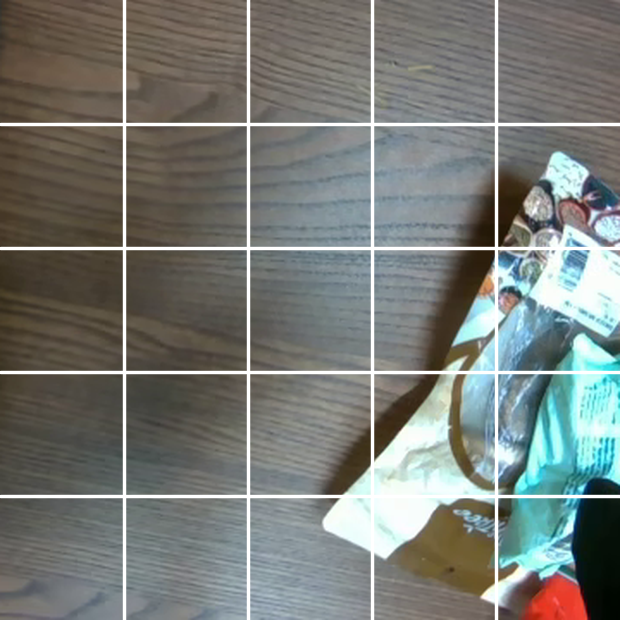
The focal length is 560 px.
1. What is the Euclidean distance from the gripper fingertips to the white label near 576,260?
The gap between the jaw tips and the white label near 576,260 is about 23.3cm.
